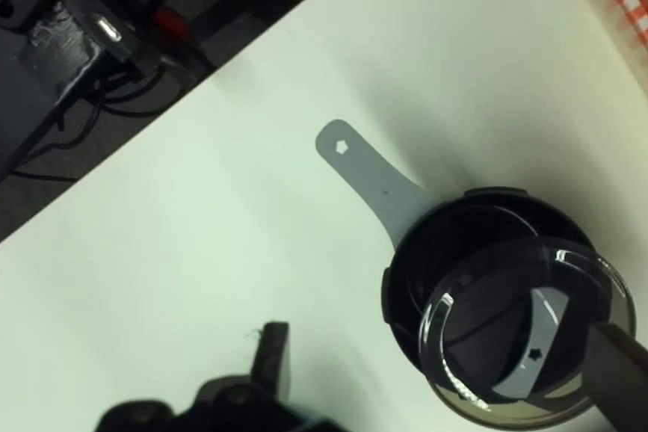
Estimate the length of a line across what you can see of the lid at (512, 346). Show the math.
True size ~ 10.9 cm
Opposite edges: (470, 418), (574, 243)
Apparent size = sqrt((574 - 470)**2 + (418 - 243)**2) = 204 px
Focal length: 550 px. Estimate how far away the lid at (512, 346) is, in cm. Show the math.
Distance = focal length * true size / apparent size = 550 * 10.9 / 204 = 29.4 cm
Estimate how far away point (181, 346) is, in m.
0.426
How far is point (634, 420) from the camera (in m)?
0.134
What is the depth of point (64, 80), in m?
0.362
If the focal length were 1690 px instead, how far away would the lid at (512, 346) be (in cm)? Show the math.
Distance = focal length * true size / apparent size = 1690 * 10.9 / 204 = 90.3 cm
